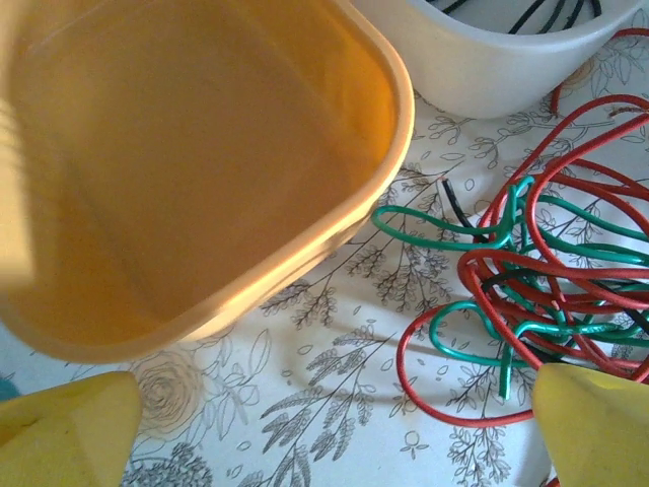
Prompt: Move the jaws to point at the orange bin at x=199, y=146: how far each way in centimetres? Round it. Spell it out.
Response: Seven centimetres left, three centimetres up

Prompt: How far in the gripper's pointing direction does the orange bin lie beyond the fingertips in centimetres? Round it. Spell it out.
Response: Fourteen centimetres

